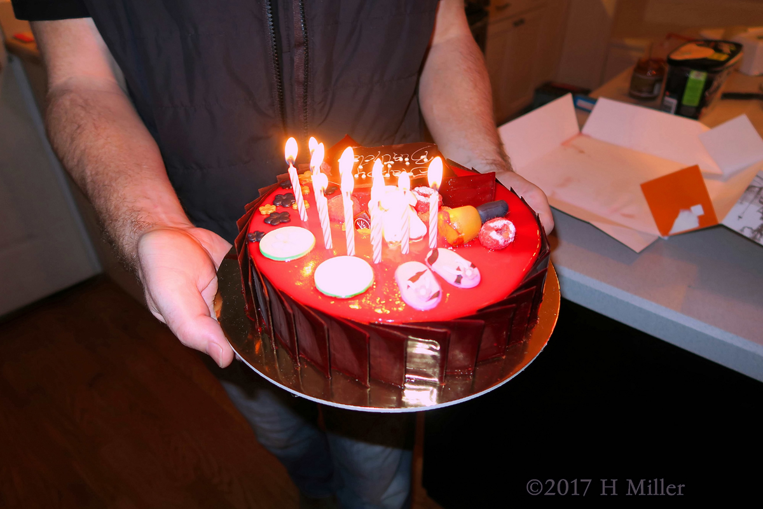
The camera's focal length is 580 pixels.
Question: Camera-wise, the black container or the birthday cake, which is closer?
Answer: birthday cake

Question: Find the depth of the lit candle at pixel x=348, y=196. Measure in cm. Roughly is fine.
Answer: 45

Question: Can you estimate how far the black container at pixel x=697, y=76 is from the gold cake board at pixel x=379, y=390? Measure in cm. Roughly is fine.
Answer: 65

Question: How far apart are the birthday cake at pixel x=398, y=286 and the lit candle at pixel x=348, y=196 in real space, point to point? Measure in cm. Roughly is fine.
Answer: 8

Question: Work out whether point x=124, y=123 or the gold cake board is the more distant one.
Answer: point x=124, y=123

